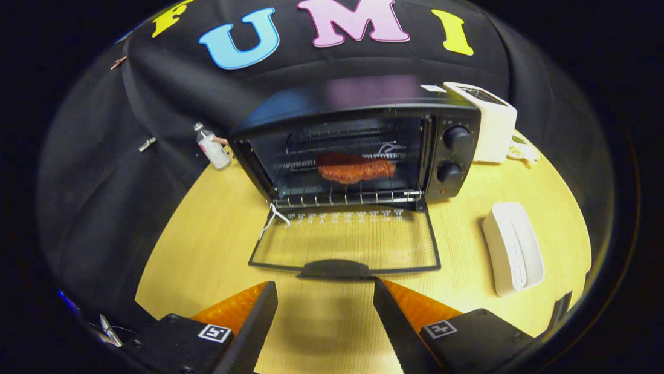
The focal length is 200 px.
How far does the wooden table at [208, 245] sit from the small white bottle at [213, 148]?
Options: 17 cm | 24 cm | 34 cm | 12 cm
34 cm
Work out how far the wooden table at [208, 245] is from the camera's viewpoint.
Options: 33 cm | 58 cm
33 cm
Depth comparison between the small white bottle at [213, 148] and the door handle at [335, 270]: which is farther?
Options: the door handle | the small white bottle
the small white bottle
Is the separation between the surface at [244, 249] and the camera under 20 cm?
Options: Yes | No
No
Tell me how far into the scene the surface at [273, 76] sits, measured from the camera.
Options: 62 cm | 272 cm | 130 cm
62 cm
Give me the range from the camera to the surface at [236, 85].
Options: 106 cm | 63 cm
63 cm
